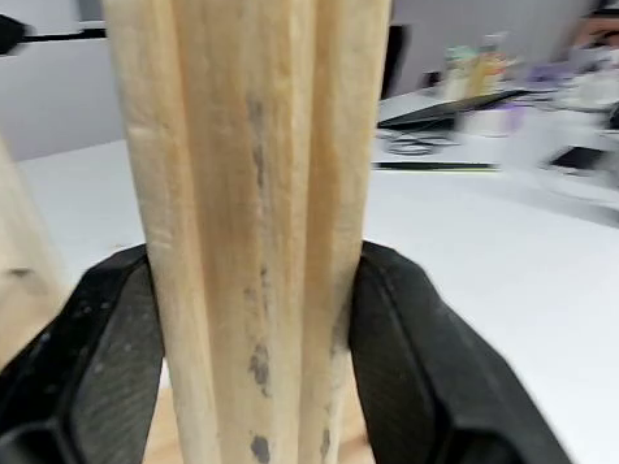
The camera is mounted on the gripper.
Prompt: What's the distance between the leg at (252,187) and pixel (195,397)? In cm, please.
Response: 5.4

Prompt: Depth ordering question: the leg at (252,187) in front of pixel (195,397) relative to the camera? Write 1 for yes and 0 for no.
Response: 1

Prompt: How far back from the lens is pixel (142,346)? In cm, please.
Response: 7.2

